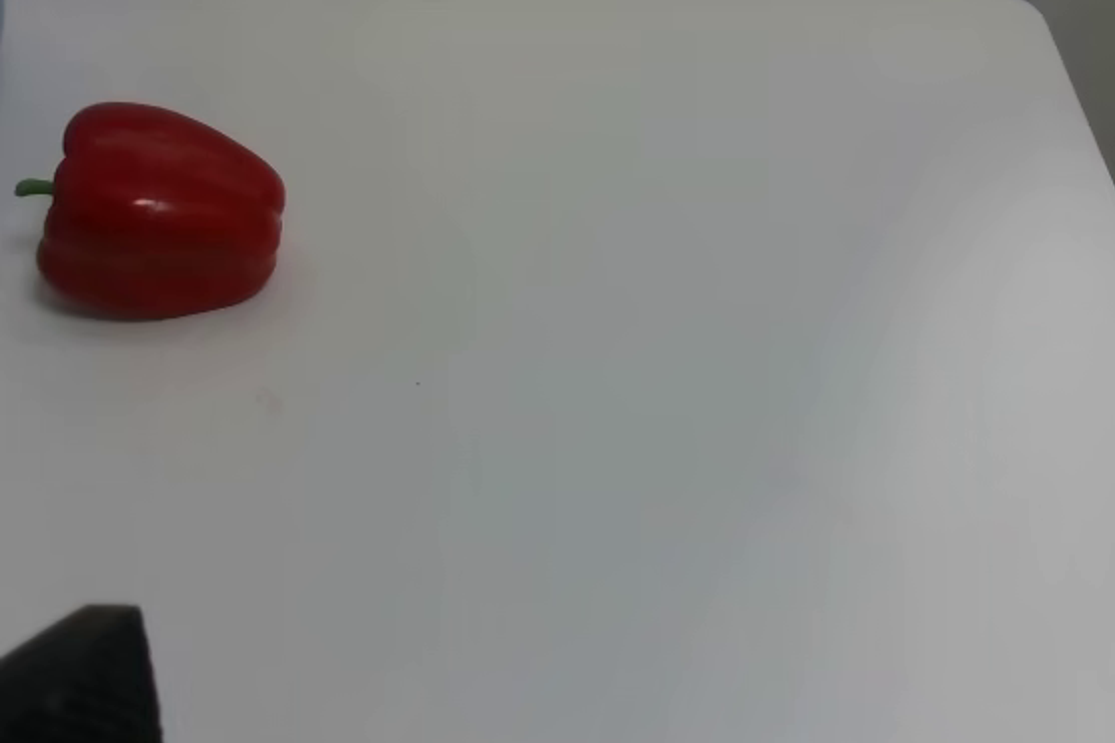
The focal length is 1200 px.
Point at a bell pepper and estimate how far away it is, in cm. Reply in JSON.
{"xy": [163, 211], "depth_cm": 45.5}
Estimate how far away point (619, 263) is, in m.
0.537
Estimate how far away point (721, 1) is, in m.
0.675
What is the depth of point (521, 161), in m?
0.578
